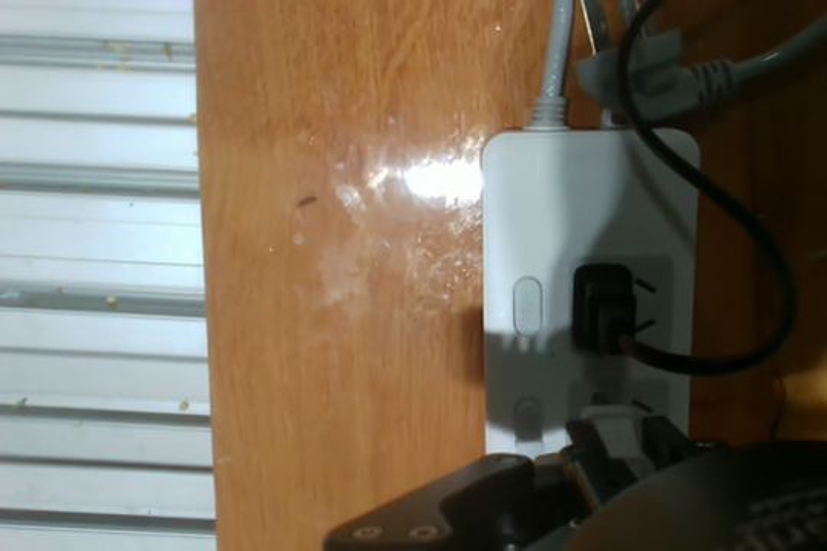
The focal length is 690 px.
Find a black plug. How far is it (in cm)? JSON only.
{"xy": [604, 299], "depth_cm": 21.6}
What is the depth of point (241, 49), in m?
0.246
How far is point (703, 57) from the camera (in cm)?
24.3
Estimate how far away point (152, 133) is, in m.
0.254
